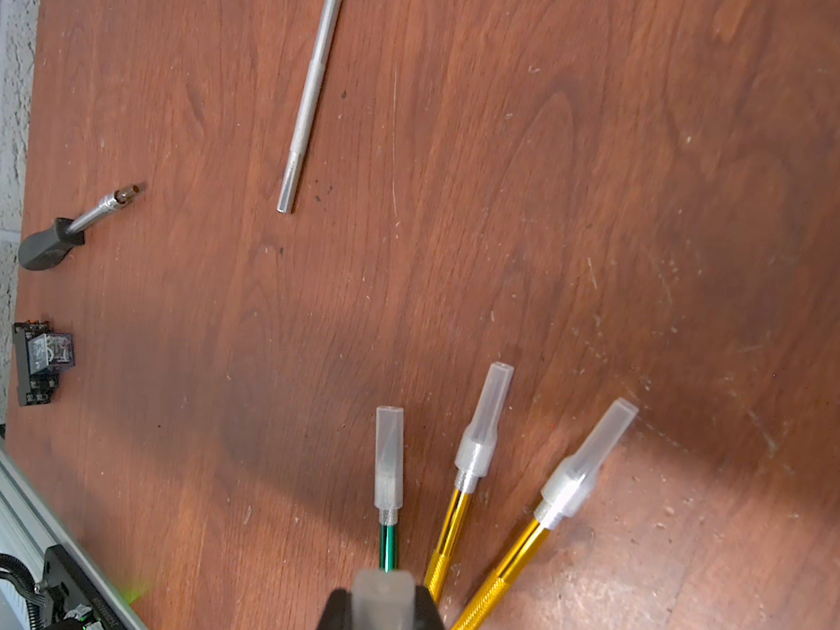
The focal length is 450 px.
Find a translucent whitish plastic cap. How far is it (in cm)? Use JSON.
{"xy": [571, 482], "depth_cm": 14.8}
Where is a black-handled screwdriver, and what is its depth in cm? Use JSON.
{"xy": [47, 246], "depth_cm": 36.7}
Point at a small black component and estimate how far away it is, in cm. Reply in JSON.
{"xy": [42, 346], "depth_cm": 37.2}
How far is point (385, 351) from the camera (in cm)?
19.9
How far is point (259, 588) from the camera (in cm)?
24.9
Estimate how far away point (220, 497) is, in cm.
26.7
